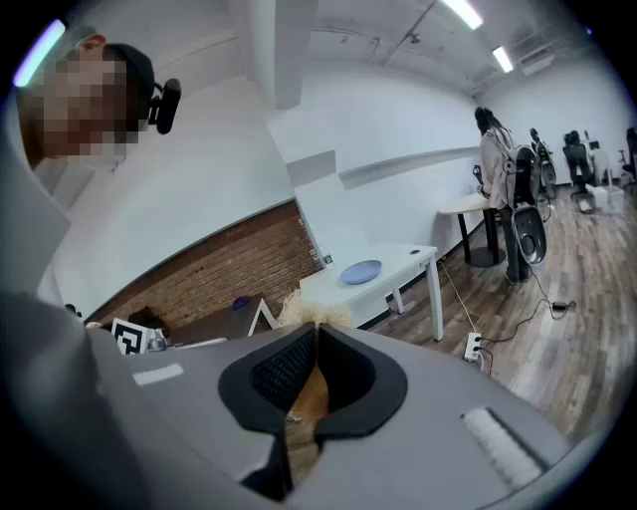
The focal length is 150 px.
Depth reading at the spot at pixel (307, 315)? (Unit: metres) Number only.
0.1
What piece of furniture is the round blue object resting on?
Table
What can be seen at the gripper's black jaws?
An orange-brown object shows between the jaws, with a scruffy, pale yellowish tuft at their far end.
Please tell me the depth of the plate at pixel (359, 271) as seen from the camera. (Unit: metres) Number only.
0.9
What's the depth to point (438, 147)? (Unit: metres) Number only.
1.5
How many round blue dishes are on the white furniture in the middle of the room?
There is one round blue dish.
